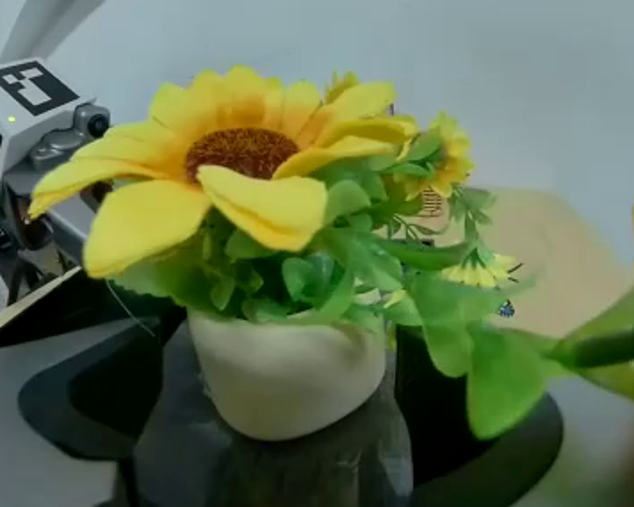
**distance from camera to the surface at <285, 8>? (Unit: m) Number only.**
0.351

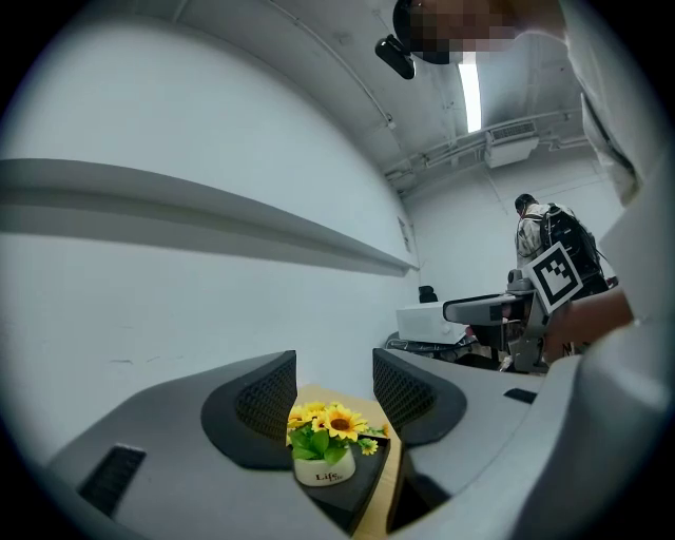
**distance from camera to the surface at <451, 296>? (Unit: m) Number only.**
2.450

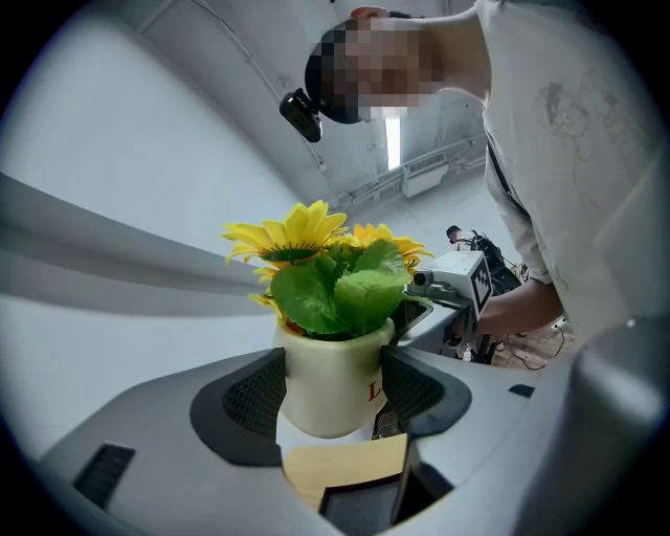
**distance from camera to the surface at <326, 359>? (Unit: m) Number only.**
0.094

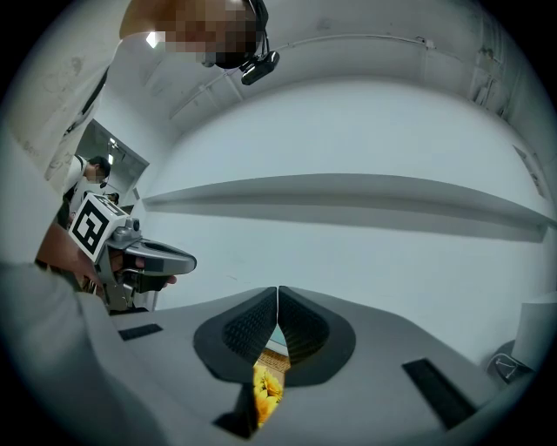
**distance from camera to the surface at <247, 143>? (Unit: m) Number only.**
0.826

